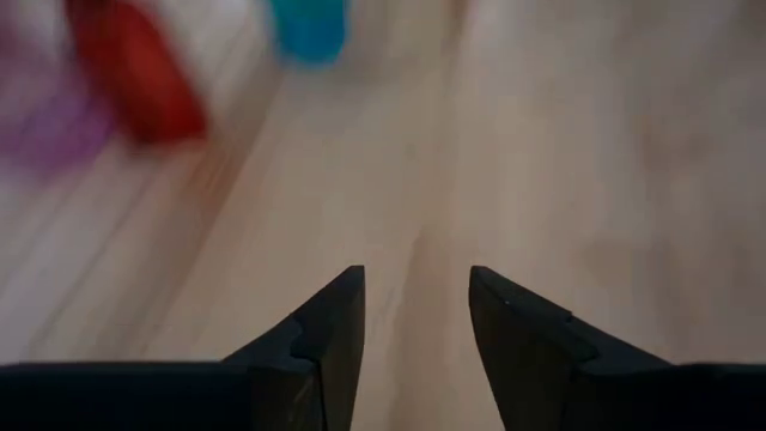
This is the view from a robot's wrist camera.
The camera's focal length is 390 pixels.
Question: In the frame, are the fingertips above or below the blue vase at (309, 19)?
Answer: below

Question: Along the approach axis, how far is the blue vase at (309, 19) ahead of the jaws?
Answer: 7.1in

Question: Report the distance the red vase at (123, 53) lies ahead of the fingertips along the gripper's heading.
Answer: 4.3in

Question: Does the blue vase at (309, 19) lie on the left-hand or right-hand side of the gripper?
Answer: left

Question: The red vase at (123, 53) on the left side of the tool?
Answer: yes

